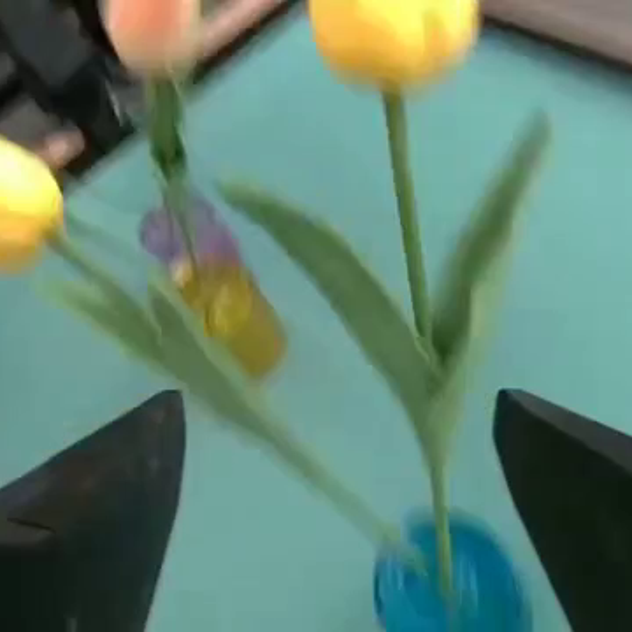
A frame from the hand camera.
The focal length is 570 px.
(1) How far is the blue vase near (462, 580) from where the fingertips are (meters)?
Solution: 0.169 m.
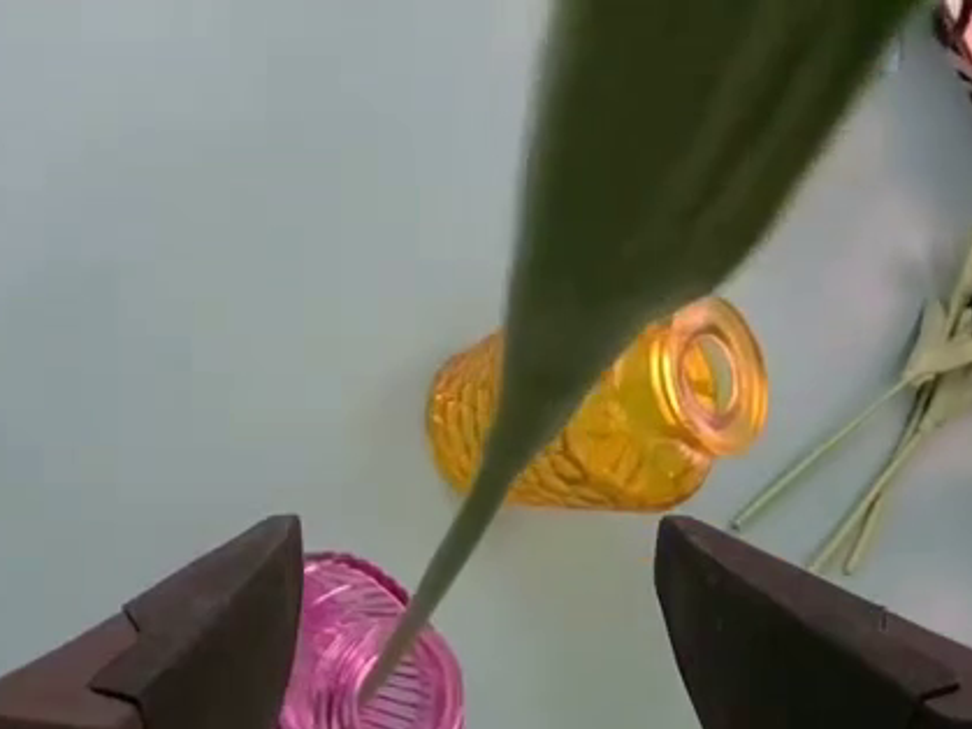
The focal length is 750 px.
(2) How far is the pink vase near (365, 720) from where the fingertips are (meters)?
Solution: 0.080 m.
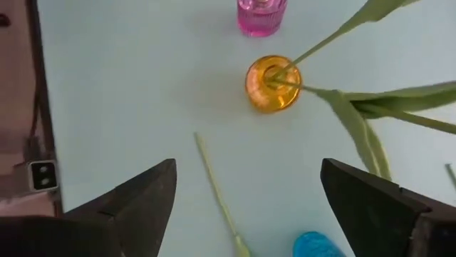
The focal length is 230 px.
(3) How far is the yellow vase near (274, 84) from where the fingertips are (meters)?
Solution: 0.191 m.
